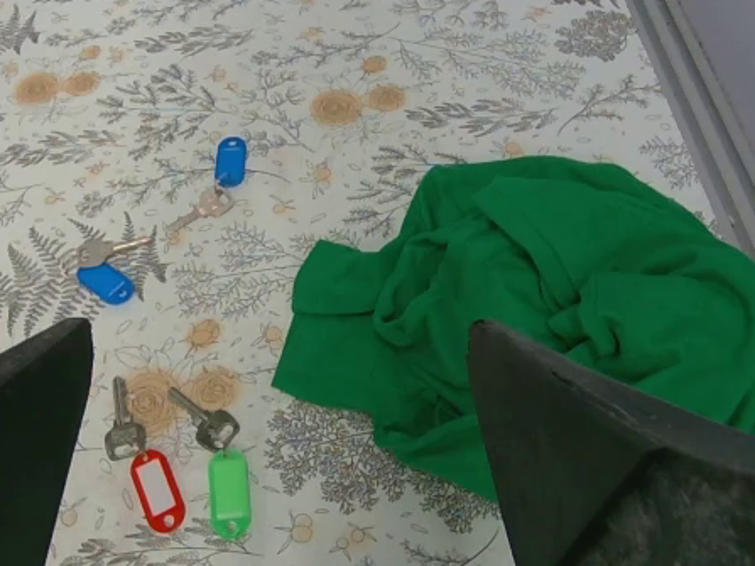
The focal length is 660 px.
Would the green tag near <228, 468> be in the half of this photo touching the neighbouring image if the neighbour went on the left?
yes
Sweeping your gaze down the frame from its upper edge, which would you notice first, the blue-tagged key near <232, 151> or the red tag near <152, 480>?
the blue-tagged key
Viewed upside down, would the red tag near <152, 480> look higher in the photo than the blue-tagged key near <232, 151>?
yes
